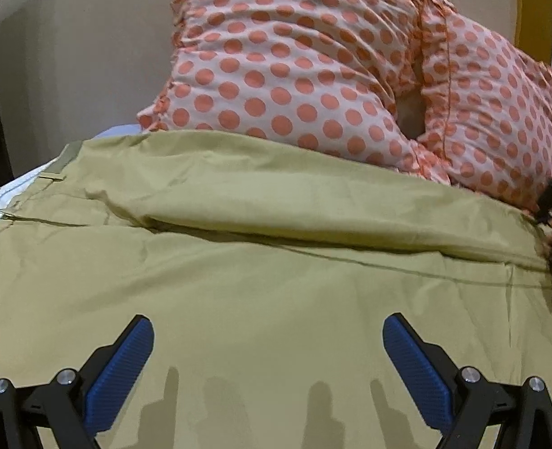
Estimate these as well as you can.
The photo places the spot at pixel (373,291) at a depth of 18.9 cm.
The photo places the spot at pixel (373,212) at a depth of 25.3 cm.
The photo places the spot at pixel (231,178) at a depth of 29.1 cm.
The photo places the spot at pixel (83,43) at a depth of 43.3 cm.
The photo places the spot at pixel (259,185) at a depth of 27.5 cm.
